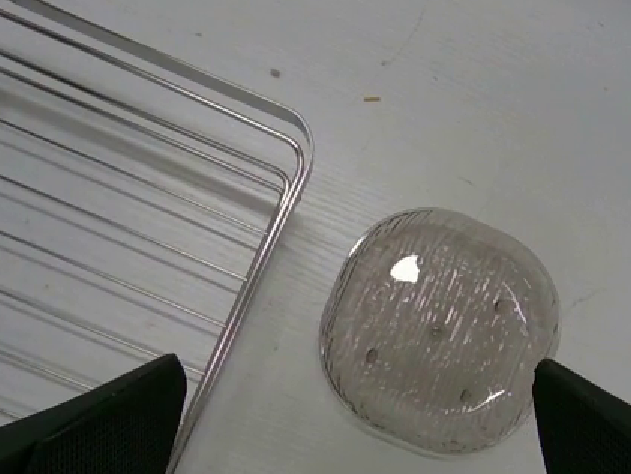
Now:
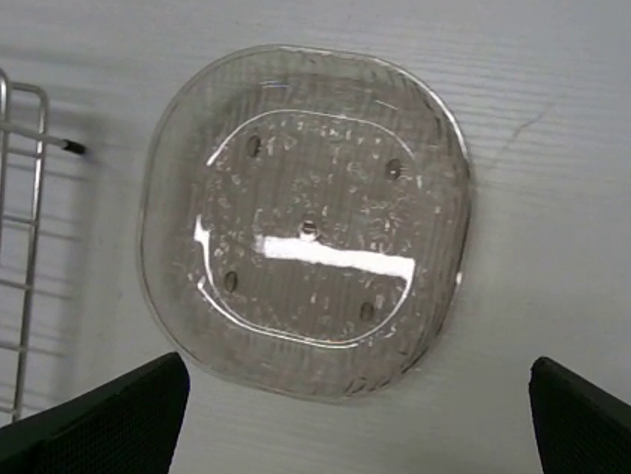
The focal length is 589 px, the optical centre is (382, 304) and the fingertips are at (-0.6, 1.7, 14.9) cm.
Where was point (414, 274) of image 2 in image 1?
[500, 378]
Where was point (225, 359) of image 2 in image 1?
[357, 410]
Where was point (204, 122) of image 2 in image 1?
[375, 242]
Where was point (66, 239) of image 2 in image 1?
[251, 296]
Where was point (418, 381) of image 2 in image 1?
[496, 455]
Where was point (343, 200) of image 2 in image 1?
[461, 318]
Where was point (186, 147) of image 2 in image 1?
[358, 255]
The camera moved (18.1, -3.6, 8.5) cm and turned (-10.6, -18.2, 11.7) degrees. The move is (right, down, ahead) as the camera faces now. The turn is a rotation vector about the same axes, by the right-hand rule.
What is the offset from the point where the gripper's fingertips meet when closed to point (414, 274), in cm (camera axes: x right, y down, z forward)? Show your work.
Same point in image 1: (500, 378)
Lens distortion: small
Without the rotation = (500, 378) rotated by (10.6, 18.2, -11.7) degrees = (717, 221)
Shift in x = 717 − 414 = 303 px
Pixels from centre = 717 − 382 = 335 px
Depth = (focal length × move right − pixels from centre × move ahead) ÷ shift = (589 × 18.1 − 335 × 8.5) ÷ 303 = (10660.9 − 2847.5) ÷ 303 = 7813.4 ÷ 303 = 25.8 cm
Right of the camera = (x − centre x) × depth ÷ focal length = (414 − 382) × 25.8 ÷ 589 = 1.4 cm
Down from the camera = (y − centre y) × depth ÷ focal length = (274 − 304) × 25.8 ÷ 589 = -1.3 cm
From the fingertips = (right, down, depth) − fingertips = (1.4, -1.3, 25.8) − (-0.6, 1.7, 14.9) = (2.0, -3.0, 10.9) cm
Is that point where the fingertips would close? no
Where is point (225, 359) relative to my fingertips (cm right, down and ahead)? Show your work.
Same point in image 1: (357, 410)
Lens distortion: small
Without the rotation = (357, 410) rotated by (10.6, 18.2, -11.7) degrees = (558, 285)
Shift in x = 558 − 225 = 333 px
Pixels from centre = 558 − 382 = 176 px
Depth = (focal length × move right − pixels from centre × move ahead) ÷ shift = (589 × 18.1 − 176 × 8.5) ÷ 333 = (10660.9 − 1496) ÷ 333 = 9164.9 ÷ 333 = 27.5 cm
Right of the camera = (x − centre x) × depth ÷ focal length = (225 − 382) × 27.5 ÷ 589 = -7.3 cm
Down from the camera = (y − centre y) × depth ÷ focal length = (359 − 304) × 27.5 ÷ 589 = 2.6 cm
From the fingertips = (right, down, depth) − fingertips = (-7.3, 2.6, 27.5) − (-0.6, 1.7, 14.9) = (-6.7, 0.9, 12.6) cm
Is that point where the fingertips would close? no
